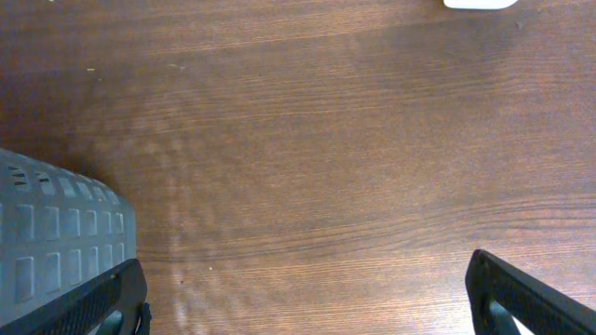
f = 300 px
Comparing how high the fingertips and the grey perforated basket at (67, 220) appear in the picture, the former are lower.
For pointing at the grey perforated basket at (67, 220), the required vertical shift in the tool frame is down.
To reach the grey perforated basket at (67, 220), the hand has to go left.
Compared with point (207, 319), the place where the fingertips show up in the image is higher.
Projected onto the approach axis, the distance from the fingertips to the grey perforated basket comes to 0.126 m.
